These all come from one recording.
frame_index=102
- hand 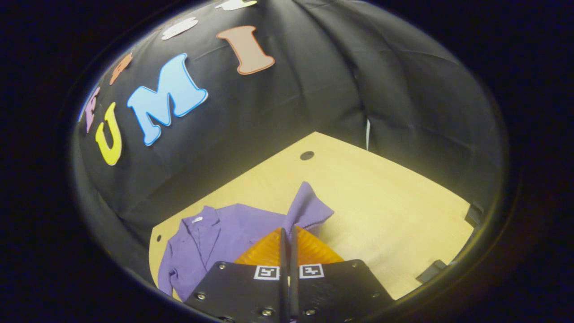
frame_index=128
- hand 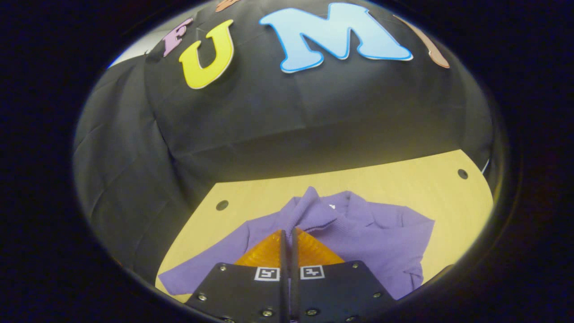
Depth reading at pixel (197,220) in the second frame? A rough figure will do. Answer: 0.42m
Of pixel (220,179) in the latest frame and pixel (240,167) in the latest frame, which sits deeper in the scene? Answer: pixel (220,179) in the latest frame
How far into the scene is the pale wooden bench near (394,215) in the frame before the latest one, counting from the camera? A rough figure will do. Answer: 0.19m
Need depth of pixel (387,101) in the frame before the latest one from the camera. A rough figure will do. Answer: 0.39m
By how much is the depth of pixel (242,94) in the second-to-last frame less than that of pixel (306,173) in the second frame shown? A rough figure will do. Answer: 0.14m
